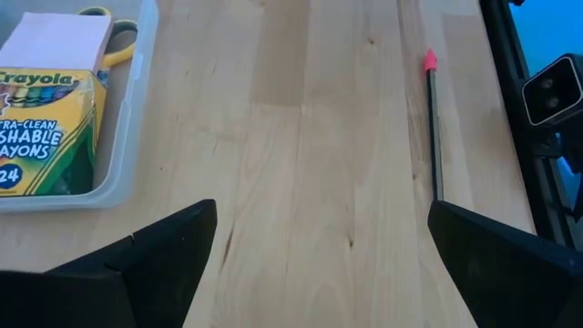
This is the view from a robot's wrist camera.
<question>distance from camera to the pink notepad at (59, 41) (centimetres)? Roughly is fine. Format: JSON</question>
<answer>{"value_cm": 25}</answer>
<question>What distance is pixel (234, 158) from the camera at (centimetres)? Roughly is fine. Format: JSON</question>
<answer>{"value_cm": 24}</answer>
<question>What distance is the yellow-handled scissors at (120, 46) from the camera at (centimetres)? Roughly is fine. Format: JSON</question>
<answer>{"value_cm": 28}</answer>
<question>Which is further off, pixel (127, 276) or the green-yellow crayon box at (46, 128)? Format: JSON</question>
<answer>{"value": "green-yellow crayon box at (46, 128)"}</answer>
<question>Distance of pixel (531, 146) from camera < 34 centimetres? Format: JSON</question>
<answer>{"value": true}</answer>
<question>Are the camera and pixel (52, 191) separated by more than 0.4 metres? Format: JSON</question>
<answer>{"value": false}</answer>
